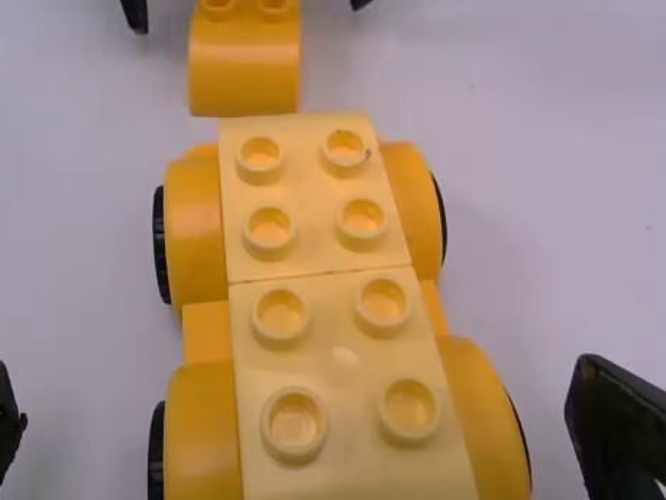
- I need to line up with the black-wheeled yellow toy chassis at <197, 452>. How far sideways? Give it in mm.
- 14 mm left
